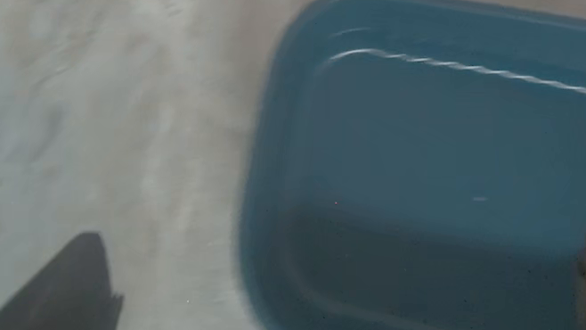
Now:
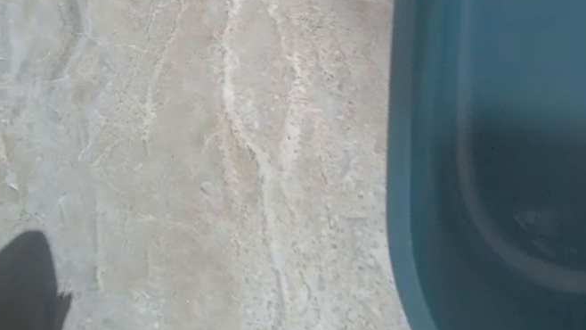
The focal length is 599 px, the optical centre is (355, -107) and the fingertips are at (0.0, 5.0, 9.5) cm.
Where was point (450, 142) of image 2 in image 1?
[279, 221]
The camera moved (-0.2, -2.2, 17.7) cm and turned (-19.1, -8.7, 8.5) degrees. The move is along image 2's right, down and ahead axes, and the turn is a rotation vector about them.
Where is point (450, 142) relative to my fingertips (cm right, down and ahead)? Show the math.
Match in image 1: (279, 221)
Lens distortion: small, but non-square pixels can throw off triangulation
Depth ≈ 19.3 cm
Right of the camera ≈ 3.0 cm
Down from the camera ≈ 7.5 cm
From the fingertips = (right, down, depth) - fingertips = (3.0, 7.5, 19.3) - (0.0, 5.0, 9.5) = (3.0, 2.5, 9.8) cm
Between the fingers? no
